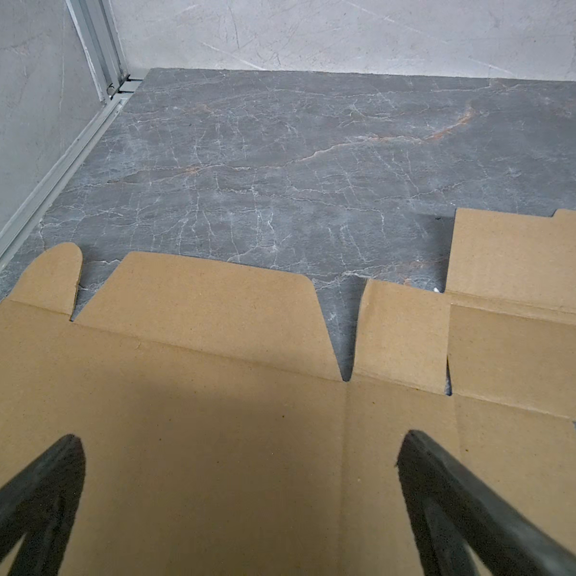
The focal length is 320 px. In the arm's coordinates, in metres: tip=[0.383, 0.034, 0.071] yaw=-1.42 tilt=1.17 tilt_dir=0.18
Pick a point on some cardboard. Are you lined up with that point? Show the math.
Cardboard: pixel (240, 452)
Going straight down, the gripper lands at: (246, 493)
Offset right in the image ≈ -0.003 m
Offset up in the image ≈ 0.015 m
Image right, in the arm's axes = (cos(yaw), sin(yaw)) = (cos(-1.42), sin(-1.42)) = (0.150, -0.989)
Image up, in the arm's axes = (-sin(yaw), cos(yaw)) = (0.989, 0.150)
Move = offset right × image right + offset up × image up = -0.003 × (0.150, -0.989) + 0.015 × (0.989, 0.150) = (0.014, 0.005) m
New position = tip + move = (0.383, 0.034) + (0.014, 0.005) = (0.397, 0.039) m
Distance to move = √(0.014² + 0.005²) = 0.015 m
Lined up (within 0.02 m)? 0.015 < 0.02, so yes
